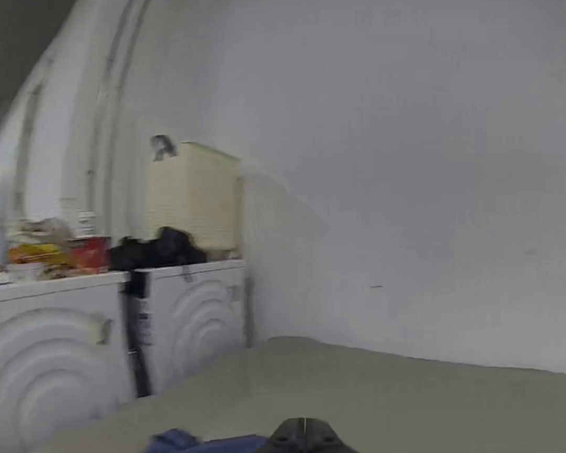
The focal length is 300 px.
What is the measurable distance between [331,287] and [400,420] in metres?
0.755

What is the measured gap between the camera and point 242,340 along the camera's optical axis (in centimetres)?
130.5

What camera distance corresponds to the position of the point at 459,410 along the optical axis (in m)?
0.579

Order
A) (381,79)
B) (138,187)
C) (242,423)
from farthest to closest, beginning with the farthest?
(138,187), (381,79), (242,423)

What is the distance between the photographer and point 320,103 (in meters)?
1.400

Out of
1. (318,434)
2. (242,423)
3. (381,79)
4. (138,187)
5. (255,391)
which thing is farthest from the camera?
(138,187)

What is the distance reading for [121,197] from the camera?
5.543ft

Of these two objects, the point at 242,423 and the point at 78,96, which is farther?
the point at 78,96

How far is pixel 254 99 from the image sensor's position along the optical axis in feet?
5.231

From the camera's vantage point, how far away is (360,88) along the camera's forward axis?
131.2 centimetres

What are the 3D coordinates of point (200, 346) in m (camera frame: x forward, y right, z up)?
(1.050, -0.325, -0.445)

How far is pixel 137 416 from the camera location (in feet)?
1.867

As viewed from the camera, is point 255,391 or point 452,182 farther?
point 452,182

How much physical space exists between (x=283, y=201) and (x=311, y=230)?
0.675ft

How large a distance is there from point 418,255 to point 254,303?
83.2cm

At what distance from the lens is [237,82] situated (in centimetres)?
166.8

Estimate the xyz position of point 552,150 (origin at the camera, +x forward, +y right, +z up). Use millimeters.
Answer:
(891, 1083, 400)

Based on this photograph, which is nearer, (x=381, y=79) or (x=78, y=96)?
(x=381, y=79)

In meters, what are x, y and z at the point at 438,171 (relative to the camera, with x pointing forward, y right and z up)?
(1.122, 0.625, 0.252)

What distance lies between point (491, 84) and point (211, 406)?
1.604m

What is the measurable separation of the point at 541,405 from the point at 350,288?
88.4cm

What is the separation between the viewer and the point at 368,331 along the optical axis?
46.95 inches

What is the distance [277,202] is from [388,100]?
0.709 metres
